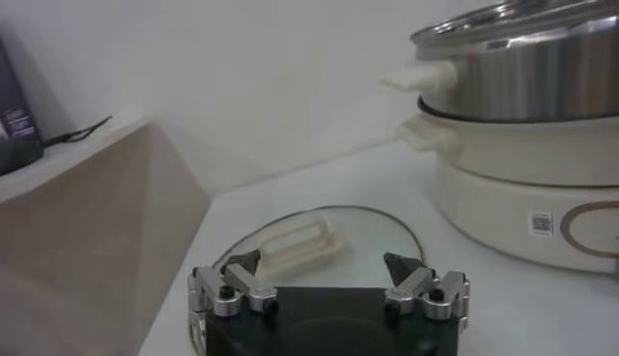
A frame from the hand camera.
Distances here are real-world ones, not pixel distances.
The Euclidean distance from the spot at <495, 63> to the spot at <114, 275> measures 88.9 cm.
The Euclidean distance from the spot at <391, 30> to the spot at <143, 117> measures 51.0 cm.
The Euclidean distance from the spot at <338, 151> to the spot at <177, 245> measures 44.2 cm.
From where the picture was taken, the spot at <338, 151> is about 68.2 cm away.
